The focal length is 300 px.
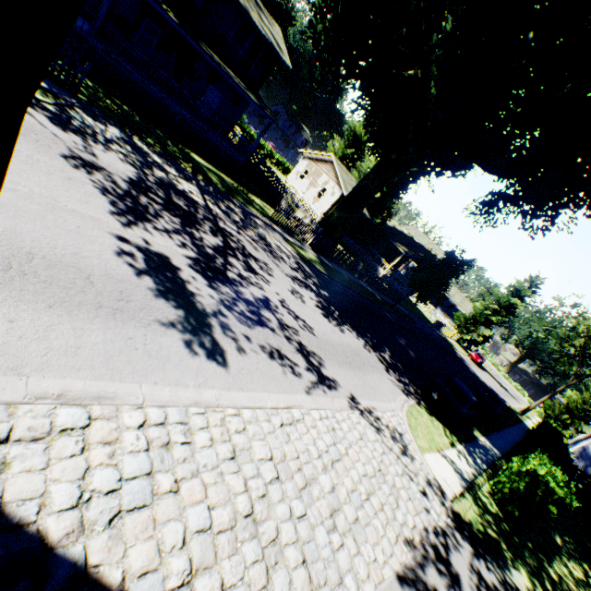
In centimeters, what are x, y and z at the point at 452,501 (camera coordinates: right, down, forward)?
(463, 607, 869)

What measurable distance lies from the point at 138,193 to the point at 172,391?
681 centimetres

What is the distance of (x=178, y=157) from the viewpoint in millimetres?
14703

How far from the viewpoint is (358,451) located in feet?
23.7

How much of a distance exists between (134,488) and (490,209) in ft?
102

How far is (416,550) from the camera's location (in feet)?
20.4

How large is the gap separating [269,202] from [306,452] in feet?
65.9

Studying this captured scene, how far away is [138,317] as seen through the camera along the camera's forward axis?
546 centimetres

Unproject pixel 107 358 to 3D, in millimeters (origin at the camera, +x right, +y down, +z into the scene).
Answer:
(-2827, 952, 4445)

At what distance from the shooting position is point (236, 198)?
16984 mm

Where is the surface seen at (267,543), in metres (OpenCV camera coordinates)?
(-0.39, 3.45, 4.11)

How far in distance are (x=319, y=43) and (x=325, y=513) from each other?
19.4 meters

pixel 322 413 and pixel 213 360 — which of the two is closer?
pixel 213 360

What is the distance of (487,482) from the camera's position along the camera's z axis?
11562 millimetres

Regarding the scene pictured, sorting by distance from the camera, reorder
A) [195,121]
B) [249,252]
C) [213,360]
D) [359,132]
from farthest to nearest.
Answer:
[359,132]
[195,121]
[249,252]
[213,360]

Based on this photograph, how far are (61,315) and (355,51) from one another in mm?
17526

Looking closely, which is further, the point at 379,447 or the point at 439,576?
the point at 379,447

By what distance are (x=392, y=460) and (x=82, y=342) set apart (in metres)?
7.84

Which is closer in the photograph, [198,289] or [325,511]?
[325,511]

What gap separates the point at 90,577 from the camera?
275 centimetres

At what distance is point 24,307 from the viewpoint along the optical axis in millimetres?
4141

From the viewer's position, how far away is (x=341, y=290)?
61.3 ft

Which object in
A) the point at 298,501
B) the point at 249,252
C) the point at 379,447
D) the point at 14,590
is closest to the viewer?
the point at 14,590
